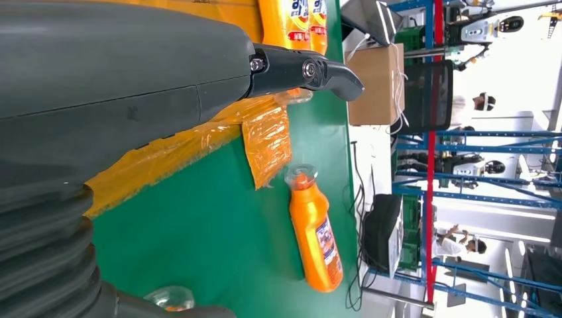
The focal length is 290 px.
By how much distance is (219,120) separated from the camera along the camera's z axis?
0.36 metres

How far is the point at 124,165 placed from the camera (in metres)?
0.27
